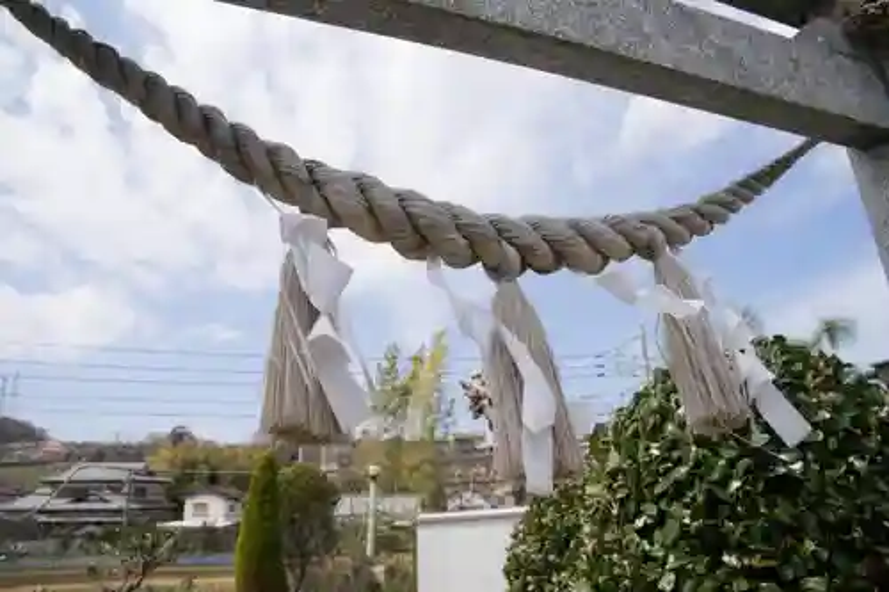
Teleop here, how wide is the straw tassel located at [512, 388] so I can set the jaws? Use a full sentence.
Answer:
Width-wise, the straw tassel located at [512, 388] comes in at 0.12 metres.
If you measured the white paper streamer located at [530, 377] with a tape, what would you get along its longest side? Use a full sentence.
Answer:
The longest visible dimension of the white paper streamer located at [530, 377] is 0.46 metres.
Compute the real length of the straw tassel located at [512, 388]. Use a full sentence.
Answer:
Lengthwise, the straw tassel located at [512, 388] comes in at around 0.38 metres.
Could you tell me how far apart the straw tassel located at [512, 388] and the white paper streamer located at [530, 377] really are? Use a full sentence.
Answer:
The real-world distance between the straw tassel located at [512, 388] and the white paper streamer located at [530, 377] is approximately 0.04 metres.
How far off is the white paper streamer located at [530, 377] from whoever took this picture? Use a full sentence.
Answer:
The range from the camera to the white paper streamer located at [530, 377] is 2.03 metres.
